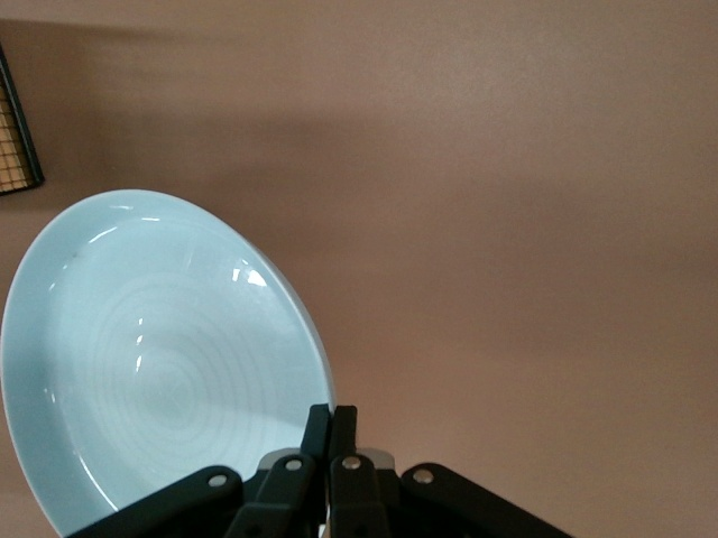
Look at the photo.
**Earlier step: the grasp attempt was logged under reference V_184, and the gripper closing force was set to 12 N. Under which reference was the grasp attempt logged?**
V_184

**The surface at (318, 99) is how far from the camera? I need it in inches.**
16.4 inches

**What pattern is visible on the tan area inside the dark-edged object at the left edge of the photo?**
A grid of dark lines

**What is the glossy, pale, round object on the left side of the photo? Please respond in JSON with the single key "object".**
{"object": "plate"}

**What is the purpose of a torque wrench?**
A torque wrench is used to tighten a fastener to a specified torque.

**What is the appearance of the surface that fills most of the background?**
A plain brown surface

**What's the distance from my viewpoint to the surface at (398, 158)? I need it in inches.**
17.0 inches

